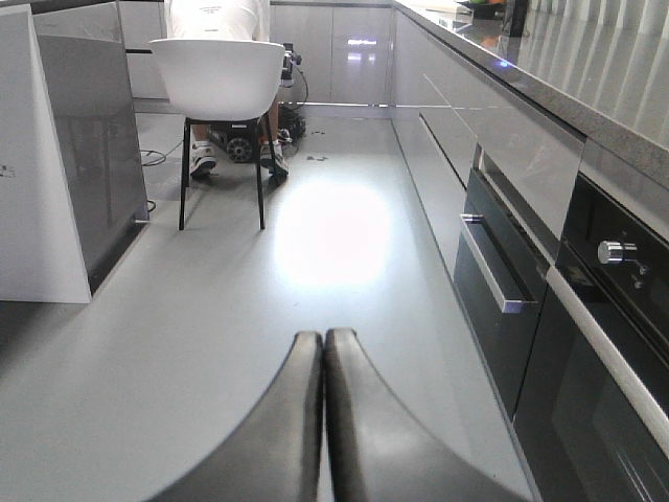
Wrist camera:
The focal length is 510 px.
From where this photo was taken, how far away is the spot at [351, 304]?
173.9 centimeters

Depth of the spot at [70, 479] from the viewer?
113.3 centimeters

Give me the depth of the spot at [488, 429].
128.0 centimeters

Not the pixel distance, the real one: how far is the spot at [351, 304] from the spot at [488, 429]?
60.2 centimeters

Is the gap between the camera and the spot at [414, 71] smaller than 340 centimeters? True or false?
true

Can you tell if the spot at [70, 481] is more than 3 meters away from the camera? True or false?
false

